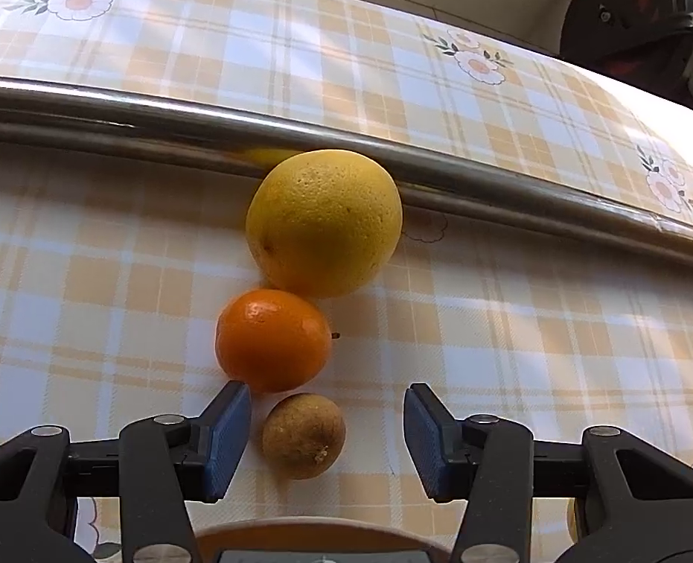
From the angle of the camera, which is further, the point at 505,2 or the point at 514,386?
the point at 505,2

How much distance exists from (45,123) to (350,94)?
16.8 centimetres

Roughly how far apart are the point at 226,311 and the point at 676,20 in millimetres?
1134

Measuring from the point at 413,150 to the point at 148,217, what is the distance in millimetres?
121

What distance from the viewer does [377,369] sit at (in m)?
0.22

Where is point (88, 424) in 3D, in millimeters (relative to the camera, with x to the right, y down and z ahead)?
(-87, 49, 170)

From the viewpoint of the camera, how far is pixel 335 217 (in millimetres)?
188

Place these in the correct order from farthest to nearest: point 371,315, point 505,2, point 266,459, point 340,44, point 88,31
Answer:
1. point 505,2
2. point 340,44
3. point 88,31
4. point 371,315
5. point 266,459

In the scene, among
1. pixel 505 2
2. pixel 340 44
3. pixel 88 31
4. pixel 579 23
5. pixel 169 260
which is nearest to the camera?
pixel 169 260

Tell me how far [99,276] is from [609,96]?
434 millimetres

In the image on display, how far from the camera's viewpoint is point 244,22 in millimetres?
306

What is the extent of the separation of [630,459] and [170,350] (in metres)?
0.16

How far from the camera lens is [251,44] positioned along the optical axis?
29.7 centimetres

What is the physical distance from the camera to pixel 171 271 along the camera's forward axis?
0.690 ft

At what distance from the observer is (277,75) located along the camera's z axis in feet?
0.95

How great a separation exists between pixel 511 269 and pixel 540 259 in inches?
0.93

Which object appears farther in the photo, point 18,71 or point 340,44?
point 340,44

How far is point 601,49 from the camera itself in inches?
43.84

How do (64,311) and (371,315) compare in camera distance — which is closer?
(64,311)

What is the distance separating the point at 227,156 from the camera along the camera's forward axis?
0.742ft

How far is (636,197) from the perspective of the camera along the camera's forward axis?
0.36 metres

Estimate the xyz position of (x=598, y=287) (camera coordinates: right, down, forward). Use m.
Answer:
(0.142, 0.004, 0.292)

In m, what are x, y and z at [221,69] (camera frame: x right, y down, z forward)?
(-0.066, -0.113, 0.278)
